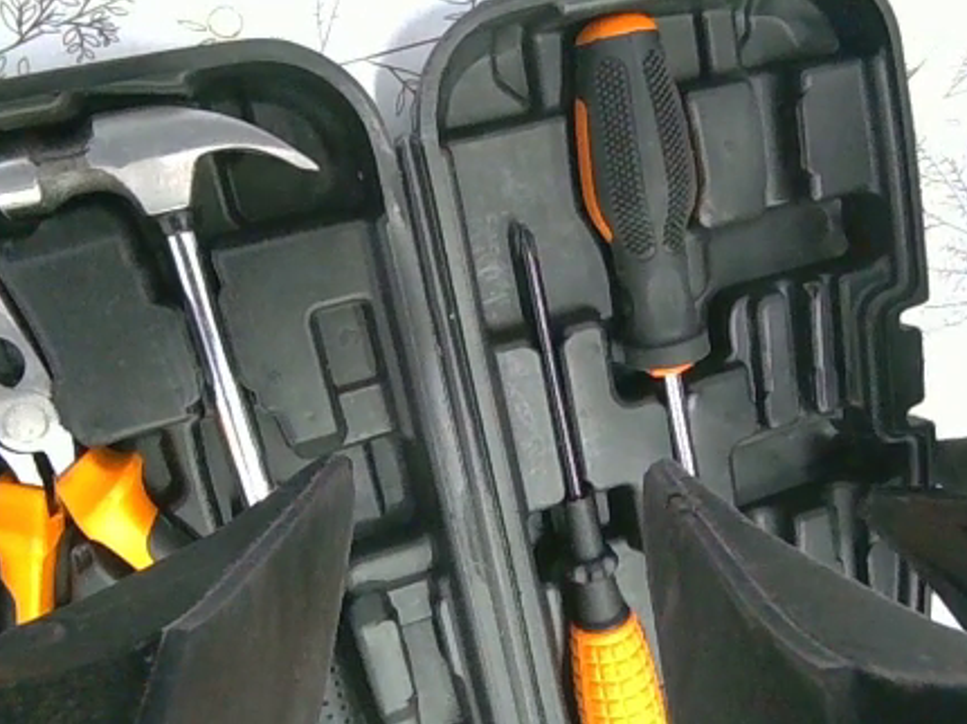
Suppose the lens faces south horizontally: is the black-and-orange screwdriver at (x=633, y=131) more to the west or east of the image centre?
West.
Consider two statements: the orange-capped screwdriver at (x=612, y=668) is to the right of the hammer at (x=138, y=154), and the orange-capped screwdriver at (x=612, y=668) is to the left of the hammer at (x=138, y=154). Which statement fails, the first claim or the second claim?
The second claim.
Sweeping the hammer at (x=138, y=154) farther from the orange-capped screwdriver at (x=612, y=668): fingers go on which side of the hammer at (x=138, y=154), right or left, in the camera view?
Right.
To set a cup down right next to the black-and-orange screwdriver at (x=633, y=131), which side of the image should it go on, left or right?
Right.
